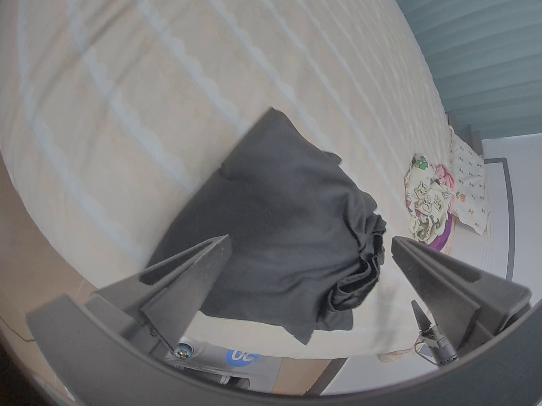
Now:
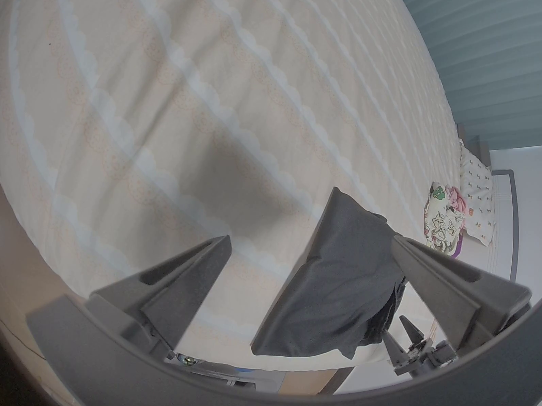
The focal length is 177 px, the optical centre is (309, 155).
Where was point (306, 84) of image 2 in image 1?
[245, 14]
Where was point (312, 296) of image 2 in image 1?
[227, 230]
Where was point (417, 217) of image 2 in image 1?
[396, 185]
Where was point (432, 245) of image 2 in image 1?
[418, 222]
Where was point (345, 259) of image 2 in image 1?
[279, 194]
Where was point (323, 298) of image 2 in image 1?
[246, 240]
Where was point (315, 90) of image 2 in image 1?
[255, 19]
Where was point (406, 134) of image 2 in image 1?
[376, 90]
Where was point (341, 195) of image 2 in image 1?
[274, 115]
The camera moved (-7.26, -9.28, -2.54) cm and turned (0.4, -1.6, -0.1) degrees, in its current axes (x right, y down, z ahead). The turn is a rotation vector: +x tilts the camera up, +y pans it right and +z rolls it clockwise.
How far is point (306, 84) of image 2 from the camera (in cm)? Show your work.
Same point in image 1: (245, 14)
Lens distortion: too large to triangulate
Depth by eye ≈ 21.1 cm
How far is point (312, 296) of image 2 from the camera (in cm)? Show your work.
Same point in image 1: (227, 230)
Lens distortion: too large to triangulate
Depth by eye ≈ 16.7 cm
